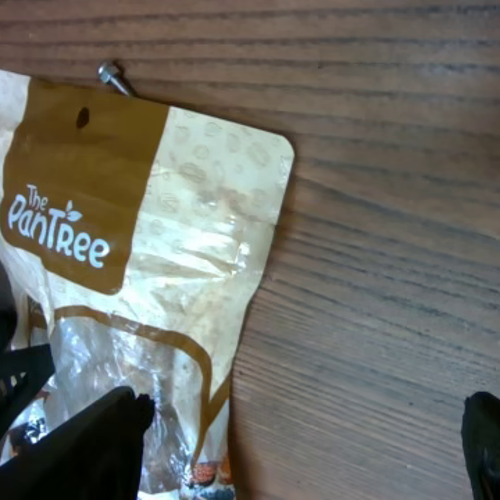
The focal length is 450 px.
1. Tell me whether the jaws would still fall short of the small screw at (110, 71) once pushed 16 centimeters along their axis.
No
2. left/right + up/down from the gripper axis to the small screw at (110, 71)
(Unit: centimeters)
Left: 7.2 centimeters / up: 6.2 centimeters
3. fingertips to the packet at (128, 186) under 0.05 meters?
No
